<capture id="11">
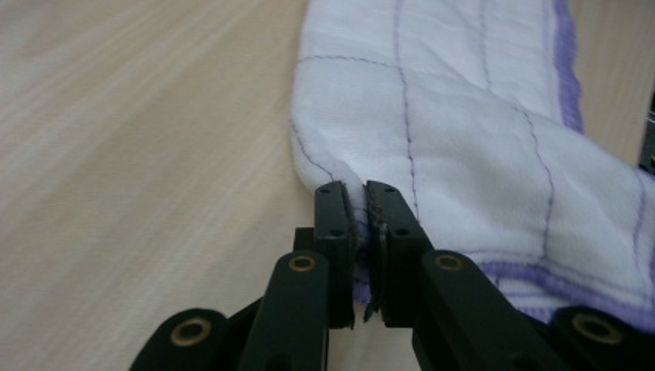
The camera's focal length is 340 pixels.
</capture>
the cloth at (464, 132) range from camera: 12 cm
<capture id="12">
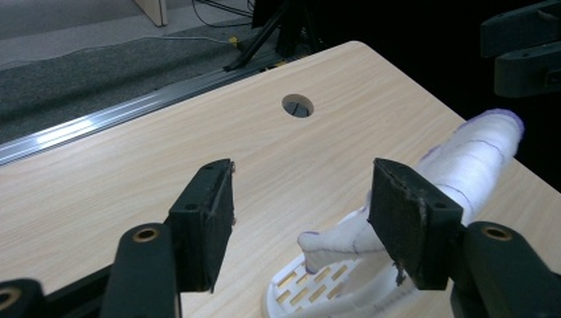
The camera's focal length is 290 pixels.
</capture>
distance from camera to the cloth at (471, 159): 14 cm
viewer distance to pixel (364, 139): 42 cm
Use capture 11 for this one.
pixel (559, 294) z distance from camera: 10 cm
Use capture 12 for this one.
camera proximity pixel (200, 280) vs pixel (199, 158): Pixel (200, 280)
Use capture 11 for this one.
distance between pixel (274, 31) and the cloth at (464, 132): 10 cm
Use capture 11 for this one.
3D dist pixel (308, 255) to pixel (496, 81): 14 cm
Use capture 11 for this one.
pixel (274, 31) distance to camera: 16 cm
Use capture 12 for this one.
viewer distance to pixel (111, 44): 132 cm
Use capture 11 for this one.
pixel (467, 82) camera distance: 15 cm
